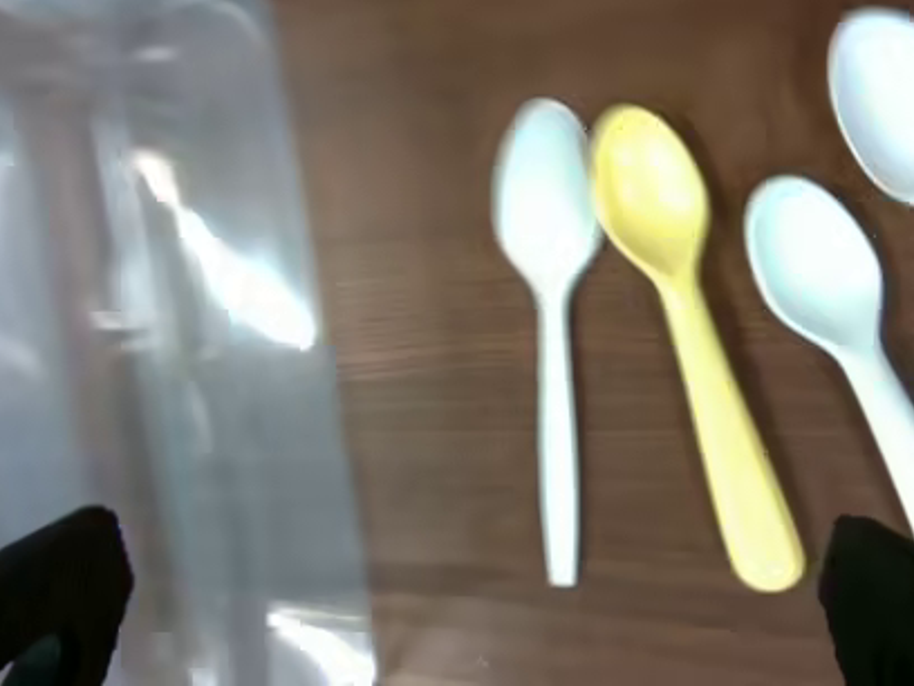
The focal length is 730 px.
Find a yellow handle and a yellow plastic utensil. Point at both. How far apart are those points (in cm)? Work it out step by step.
Yellow handle: at (751, 507), depth ≈ 23.0 cm
Yellow plastic utensil: at (650, 196), depth ≈ 23.8 cm
Gap across the image ≈ 10.4 cm
Depth gap = 23.8 - 23.0 = 0.8 cm
Total distance = √(gap across the image² + depth gap²) = √(10.4² + 0.8²) = 10.4 cm
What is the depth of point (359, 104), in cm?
27.8
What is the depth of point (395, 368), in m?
0.277
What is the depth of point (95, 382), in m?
0.324
